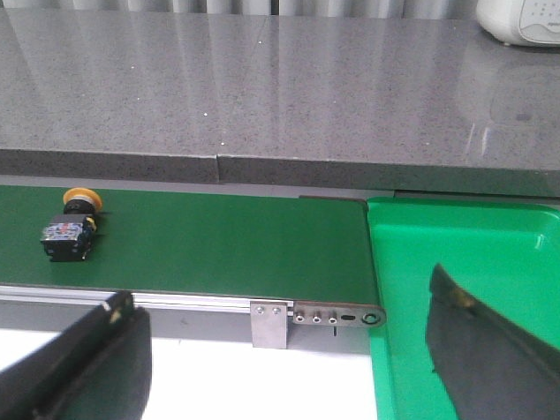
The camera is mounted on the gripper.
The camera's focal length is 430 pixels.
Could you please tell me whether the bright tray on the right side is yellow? No, it's green.
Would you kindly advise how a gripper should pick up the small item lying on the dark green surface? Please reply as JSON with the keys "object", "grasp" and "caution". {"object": "small dark item with an orange-brown round end", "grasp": "approach from above and close the fingers gently on opposite sides of the dark body", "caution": "use light force and avoid scraping the green surface"}
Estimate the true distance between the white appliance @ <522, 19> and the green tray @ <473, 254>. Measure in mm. 505 millimeters
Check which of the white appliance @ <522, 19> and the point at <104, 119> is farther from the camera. the white appliance @ <522, 19>
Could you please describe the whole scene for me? A dark green flat surface with a metal edge runs across the middle left, and a small dark object with an orange-brown round part rests on it. To its right is a bright green tray, and behind both is a speckled grey surface with part of a white object at the top right corner. Two dark, blurry gripper fingers reach in from the bottom of the view.
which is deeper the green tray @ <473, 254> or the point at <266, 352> the green tray @ <473, 254>
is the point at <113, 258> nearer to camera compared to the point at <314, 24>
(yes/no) yes
